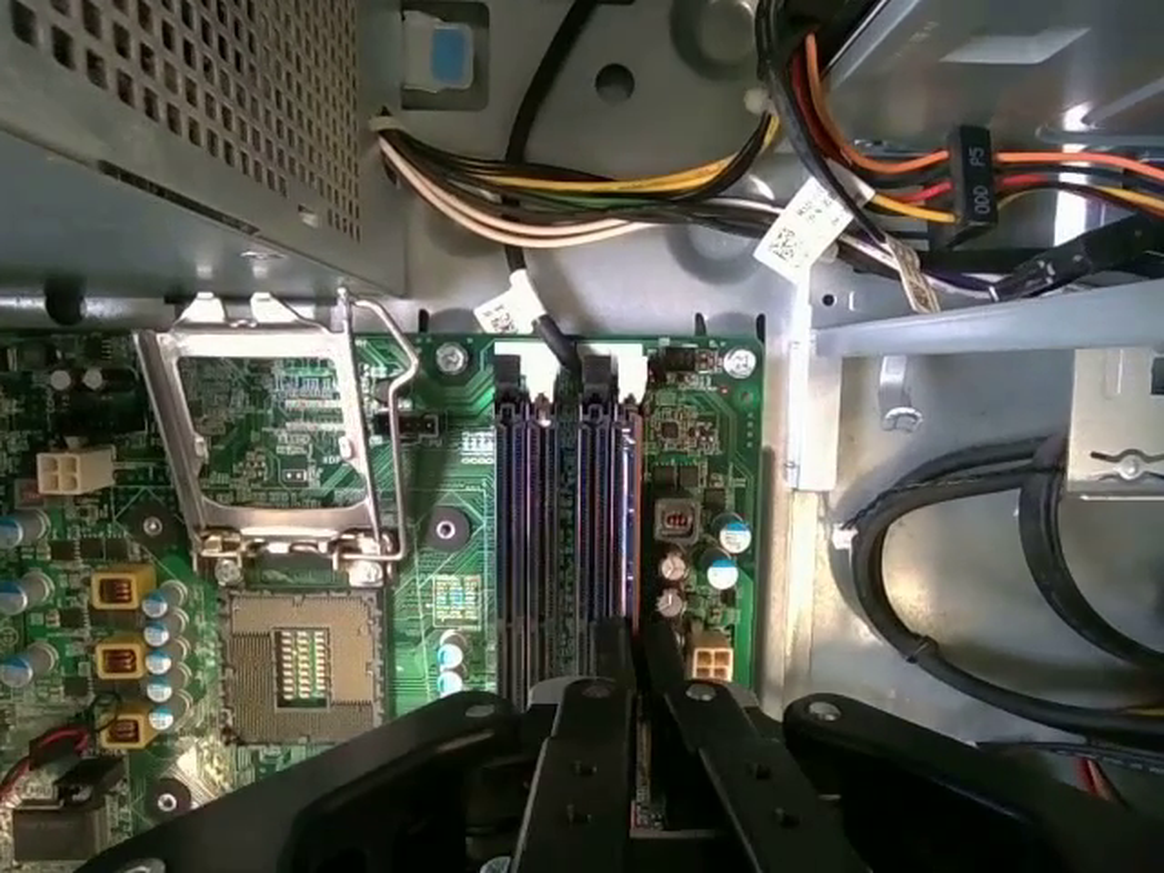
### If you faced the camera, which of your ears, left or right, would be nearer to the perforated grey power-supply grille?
right

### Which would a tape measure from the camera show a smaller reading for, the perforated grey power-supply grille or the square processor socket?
the perforated grey power-supply grille

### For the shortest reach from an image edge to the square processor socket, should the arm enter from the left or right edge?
left

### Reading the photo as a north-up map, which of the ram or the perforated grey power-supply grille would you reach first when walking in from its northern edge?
the perforated grey power-supply grille

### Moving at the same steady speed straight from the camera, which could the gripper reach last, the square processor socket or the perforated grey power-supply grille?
the square processor socket

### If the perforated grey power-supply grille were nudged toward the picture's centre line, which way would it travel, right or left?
right

